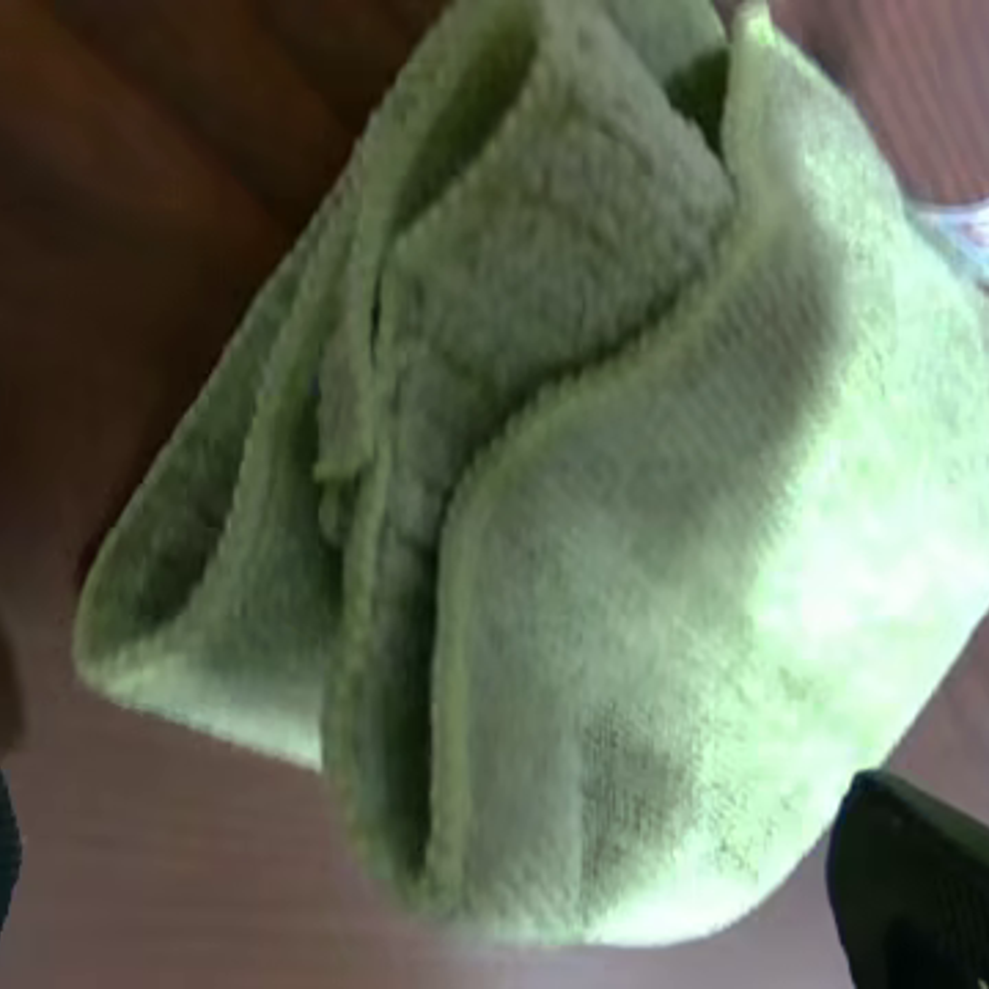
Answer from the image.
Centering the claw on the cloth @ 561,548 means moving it 1.8 centimetres to the right and 2.0 centimetres up.
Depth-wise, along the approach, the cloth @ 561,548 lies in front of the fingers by 2.1 centimetres.
